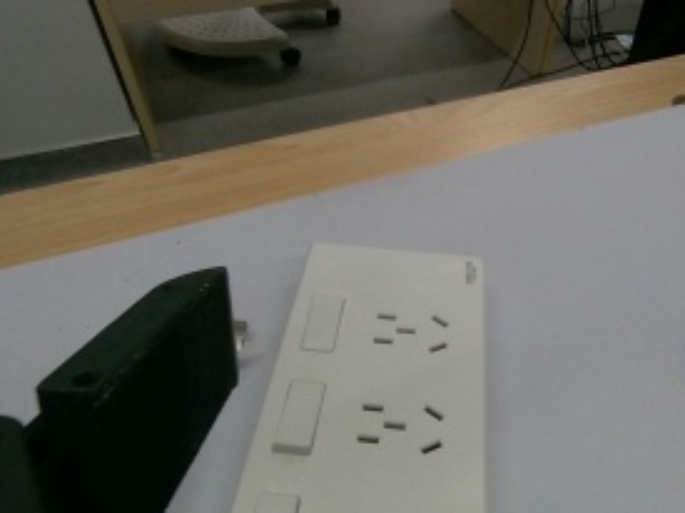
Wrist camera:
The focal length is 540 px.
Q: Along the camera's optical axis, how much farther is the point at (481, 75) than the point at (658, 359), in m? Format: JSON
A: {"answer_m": 1.384}
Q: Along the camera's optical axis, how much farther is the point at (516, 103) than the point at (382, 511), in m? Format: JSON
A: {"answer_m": 0.259}
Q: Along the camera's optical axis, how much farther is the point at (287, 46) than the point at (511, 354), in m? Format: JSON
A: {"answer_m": 1.398}
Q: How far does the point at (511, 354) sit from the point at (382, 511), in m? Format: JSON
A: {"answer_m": 0.103}
